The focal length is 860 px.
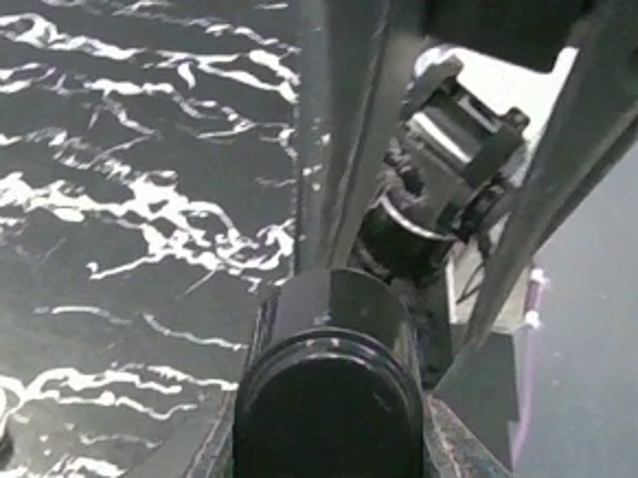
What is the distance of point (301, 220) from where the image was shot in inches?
22.88

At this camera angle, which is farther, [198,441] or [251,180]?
[251,180]

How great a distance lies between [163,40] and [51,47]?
0.262 ft

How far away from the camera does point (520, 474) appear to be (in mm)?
513

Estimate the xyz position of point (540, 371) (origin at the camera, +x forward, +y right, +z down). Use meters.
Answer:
(0.563, 0.147, 0.088)

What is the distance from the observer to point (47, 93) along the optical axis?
1.920 ft

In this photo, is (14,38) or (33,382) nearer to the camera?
(33,382)

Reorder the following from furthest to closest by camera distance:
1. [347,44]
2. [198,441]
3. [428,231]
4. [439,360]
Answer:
1. [439,360]
2. [428,231]
3. [347,44]
4. [198,441]

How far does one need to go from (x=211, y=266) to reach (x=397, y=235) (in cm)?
11.7

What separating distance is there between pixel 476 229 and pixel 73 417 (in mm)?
244

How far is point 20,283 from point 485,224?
0.876 ft

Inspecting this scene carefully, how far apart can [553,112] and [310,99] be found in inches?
18.62

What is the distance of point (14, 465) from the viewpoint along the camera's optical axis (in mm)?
435

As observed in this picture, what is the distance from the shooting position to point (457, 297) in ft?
1.86

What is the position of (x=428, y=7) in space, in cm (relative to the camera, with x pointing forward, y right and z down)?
(22.3, 2.8, -5.8)

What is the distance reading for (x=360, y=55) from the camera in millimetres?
189

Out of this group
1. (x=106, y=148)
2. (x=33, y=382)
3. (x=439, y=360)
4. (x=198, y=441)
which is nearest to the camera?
(x=198, y=441)

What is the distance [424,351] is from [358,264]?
0.07 metres

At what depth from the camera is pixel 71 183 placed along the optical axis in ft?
1.80

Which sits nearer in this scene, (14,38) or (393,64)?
(393,64)

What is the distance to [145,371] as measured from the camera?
486mm

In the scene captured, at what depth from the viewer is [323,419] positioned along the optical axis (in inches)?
4.64

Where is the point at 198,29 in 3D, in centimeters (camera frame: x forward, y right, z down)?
(66.1, -9.0, -15.6)
